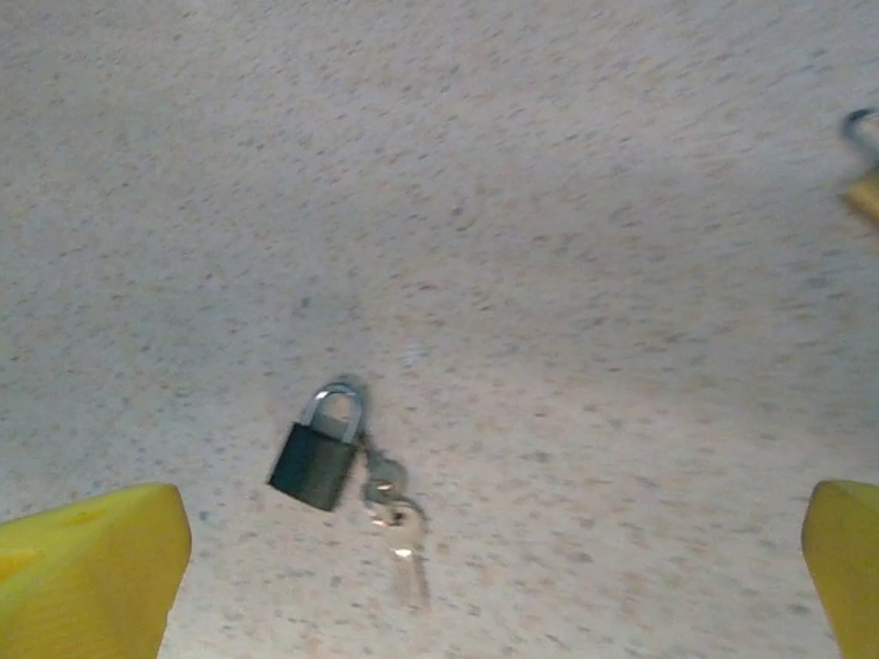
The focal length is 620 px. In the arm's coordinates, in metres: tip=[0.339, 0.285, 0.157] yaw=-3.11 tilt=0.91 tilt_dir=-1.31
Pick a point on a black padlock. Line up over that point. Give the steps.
Black padlock: at (316, 455)
Spot straight below the gripper: (611, 542)
Offset right in the picture ≈ -0.116 m
Offset up in the picture ≈ 0.035 m
Picture right, in the arm's axes = (cos(yaw), sin(yaw)) = (cos(-3.11), sin(-3.11)) = (-1.000, -0.032)
Picture up, in the arm's axes = (-sin(yaw), cos(yaw)) = (0.032, -1.000)
Move = offset right × picture right + offset up × picture up = -0.116 × (-1.000, -0.032) + 0.035 × (0.032, -1.000) = (0.117, -0.031) m
Target = tip + move = (0.339, 0.285) + (0.117, -0.031) = (0.456, 0.254) m
Length of the move = √(0.117² + (-0.031)²) = 0.121 m
Lined up before the move (within 0.02 m)? 0.121 ≥ 0.02, so no
